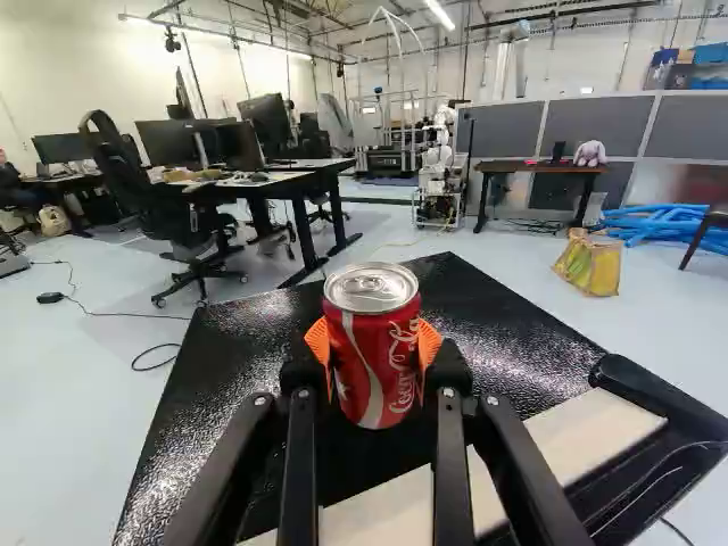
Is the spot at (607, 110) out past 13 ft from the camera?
No
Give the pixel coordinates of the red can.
(371, 354)
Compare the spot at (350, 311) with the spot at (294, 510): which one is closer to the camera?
The spot at (294, 510)
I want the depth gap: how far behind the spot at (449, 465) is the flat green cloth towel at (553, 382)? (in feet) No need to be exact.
Not found
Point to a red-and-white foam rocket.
Not in view
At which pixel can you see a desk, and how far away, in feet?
(534, 170), 8 ft
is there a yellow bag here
Yes
